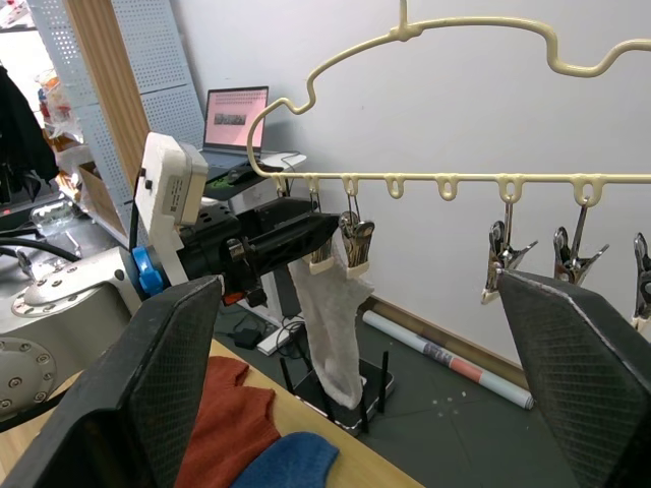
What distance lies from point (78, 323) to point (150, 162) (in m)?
0.096

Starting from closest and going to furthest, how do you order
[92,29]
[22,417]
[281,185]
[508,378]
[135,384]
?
1. [135,384]
2. [22,417]
3. [281,185]
4. [92,29]
5. [508,378]

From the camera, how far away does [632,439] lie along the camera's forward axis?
61mm

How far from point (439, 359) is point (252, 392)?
0.888 m

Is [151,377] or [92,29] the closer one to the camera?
[151,377]

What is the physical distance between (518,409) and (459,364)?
0.601 ft

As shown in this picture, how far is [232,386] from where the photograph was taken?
0.431 m

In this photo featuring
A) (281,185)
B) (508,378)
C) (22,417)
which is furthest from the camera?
(508,378)

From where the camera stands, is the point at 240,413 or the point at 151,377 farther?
the point at 240,413

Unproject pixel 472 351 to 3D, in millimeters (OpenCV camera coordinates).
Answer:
(422, 319, 1146)

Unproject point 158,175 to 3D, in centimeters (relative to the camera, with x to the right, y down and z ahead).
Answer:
(-8.8, -3.4, 20.6)

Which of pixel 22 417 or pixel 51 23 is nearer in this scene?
pixel 22 417

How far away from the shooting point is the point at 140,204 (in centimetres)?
23.5

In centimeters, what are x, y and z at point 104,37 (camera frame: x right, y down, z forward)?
(-25.6, -23.5, 45.0)

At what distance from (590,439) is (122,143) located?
53.5cm

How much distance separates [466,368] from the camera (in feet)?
3.693

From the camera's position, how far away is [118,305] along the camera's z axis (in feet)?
0.750

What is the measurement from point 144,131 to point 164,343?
515 millimetres

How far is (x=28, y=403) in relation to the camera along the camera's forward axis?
0.675ft

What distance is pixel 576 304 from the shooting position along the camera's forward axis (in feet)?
0.242

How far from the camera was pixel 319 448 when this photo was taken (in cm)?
35.6

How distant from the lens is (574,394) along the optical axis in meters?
0.073
